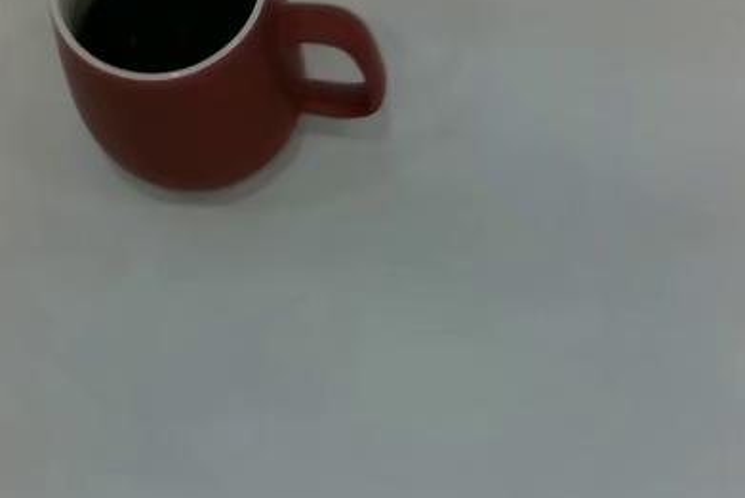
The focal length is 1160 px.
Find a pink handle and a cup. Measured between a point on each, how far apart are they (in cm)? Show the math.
Pink handle: pixel (326, 25), depth: about 45.8 cm
Cup: pixel (195, 126), depth: about 45.3 cm
Difference in the image plane: about 6.5 cm
Depth difference = 45.8 - 45.3 = 0.5 cm
Distance = sqrt(difference in the image plane^2 + depth difference^2) = sqrt(6.5^2 + 0.5^2) = 6.5 cm
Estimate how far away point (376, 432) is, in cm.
46.8
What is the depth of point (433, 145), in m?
0.51
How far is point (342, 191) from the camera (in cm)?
50.1
